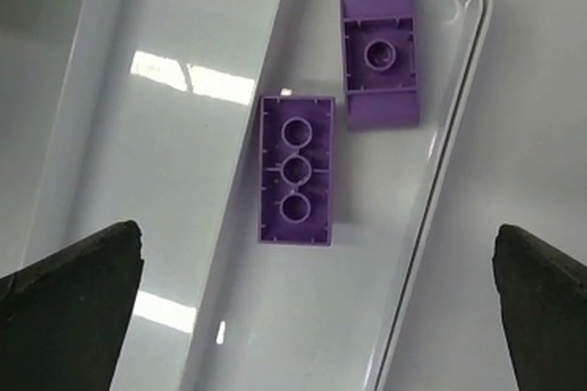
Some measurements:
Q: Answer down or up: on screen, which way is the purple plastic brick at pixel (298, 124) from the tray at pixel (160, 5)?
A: down
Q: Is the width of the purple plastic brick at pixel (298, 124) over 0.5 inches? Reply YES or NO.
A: YES
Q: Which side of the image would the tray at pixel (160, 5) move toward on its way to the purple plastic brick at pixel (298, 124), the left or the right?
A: right
